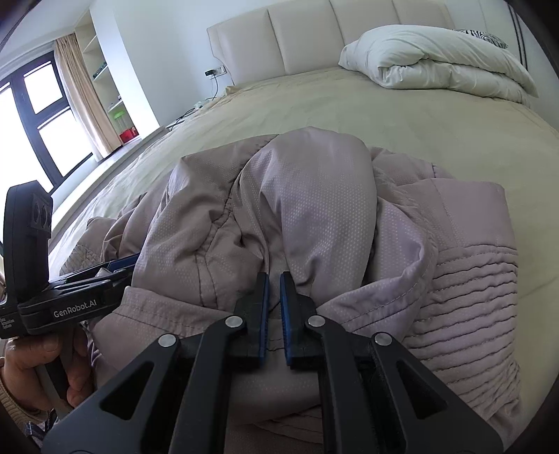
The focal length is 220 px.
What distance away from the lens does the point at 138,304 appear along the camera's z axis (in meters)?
0.10

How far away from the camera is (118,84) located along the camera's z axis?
1.30m

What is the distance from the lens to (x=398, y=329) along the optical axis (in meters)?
0.09

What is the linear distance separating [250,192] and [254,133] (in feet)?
1.05

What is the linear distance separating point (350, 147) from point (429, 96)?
52.6cm

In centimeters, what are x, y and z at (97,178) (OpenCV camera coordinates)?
(-119.6, -33.2, 109.3)

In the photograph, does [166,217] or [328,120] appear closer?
[166,217]

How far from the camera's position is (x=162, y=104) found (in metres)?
1.53

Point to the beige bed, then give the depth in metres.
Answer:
(419, 126), 0.284 metres

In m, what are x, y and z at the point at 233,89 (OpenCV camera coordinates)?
(-0.268, -0.938, 1.259)

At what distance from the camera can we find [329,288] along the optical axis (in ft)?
0.37

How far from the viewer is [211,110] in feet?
2.84

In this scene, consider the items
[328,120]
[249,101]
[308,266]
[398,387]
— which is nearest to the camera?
[398,387]

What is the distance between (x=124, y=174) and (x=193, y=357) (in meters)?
0.71

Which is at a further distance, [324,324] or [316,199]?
[316,199]

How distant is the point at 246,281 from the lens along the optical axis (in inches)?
4.85

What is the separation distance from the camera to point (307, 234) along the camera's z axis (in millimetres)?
125

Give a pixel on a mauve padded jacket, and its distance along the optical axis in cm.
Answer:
(297, 192), 13.2 cm

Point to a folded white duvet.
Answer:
(437, 66)

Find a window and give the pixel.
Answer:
(42, 122)

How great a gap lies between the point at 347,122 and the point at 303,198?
31.1cm
